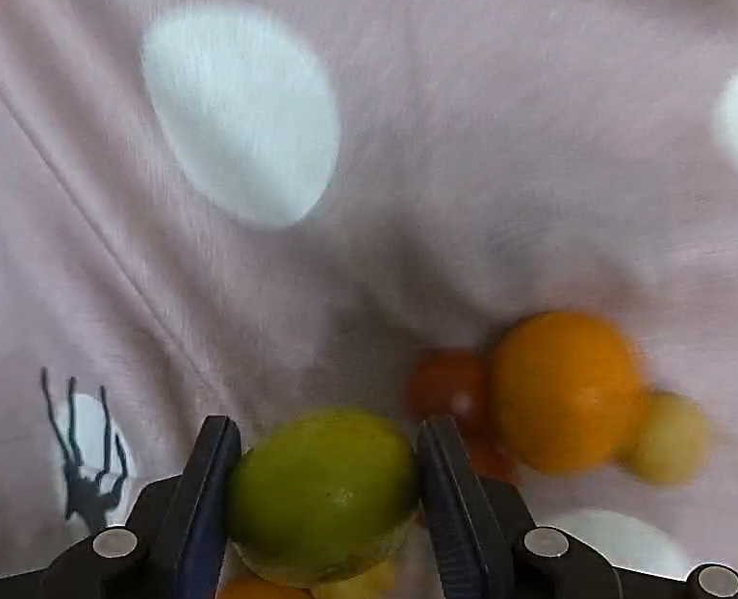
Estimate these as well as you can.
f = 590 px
Input: Could you estimate how far pixel x=366, y=258 is from the camera?
Output: 20.6 cm
Input: Find the distance between pixel x=555, y=395 and the camera.
Output: 16.3 cm
Input: I'm checking: pixel x=95, y=449 further than 10 cm from the camera?
Output: yes
Input: what depth is the lime at pixel x=324, y=496 at
Output: 9.9 cm
Input: Range to pixel x=159, y=528?
Output: 8.4 cm
Input: How far away does pixel x=231, y=9 sit from the point where this was shot?
Output: 17.9 cm
Input: Estimate how far from the lens pixel x=149, y=262 is.
Output: 19.7 cm
